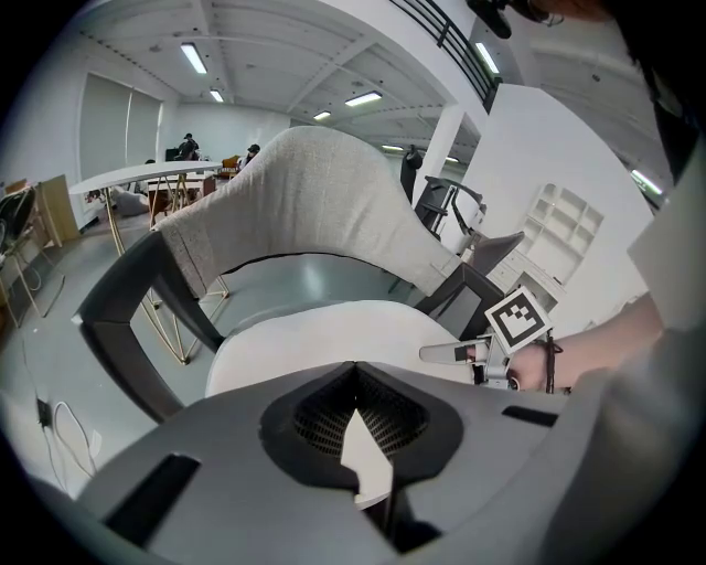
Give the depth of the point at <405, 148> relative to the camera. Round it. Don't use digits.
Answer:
four hundred fifty centimetres
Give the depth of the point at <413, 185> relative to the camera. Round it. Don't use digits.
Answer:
one hundred forty-four centimetres
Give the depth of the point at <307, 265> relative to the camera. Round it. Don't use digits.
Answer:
one hundred twenty-six centimetres
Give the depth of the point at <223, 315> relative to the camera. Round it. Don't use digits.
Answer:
sixty-nine centimetres
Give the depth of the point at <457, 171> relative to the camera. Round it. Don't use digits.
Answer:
three hundred eighty-eight centimetres
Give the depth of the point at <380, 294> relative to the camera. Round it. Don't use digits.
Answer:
one hundred twenty-six centimetres
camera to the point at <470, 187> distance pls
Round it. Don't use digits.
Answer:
two hundred thirty-four centimetres
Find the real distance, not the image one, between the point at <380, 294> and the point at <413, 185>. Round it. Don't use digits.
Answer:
one hundred eleven centimetres
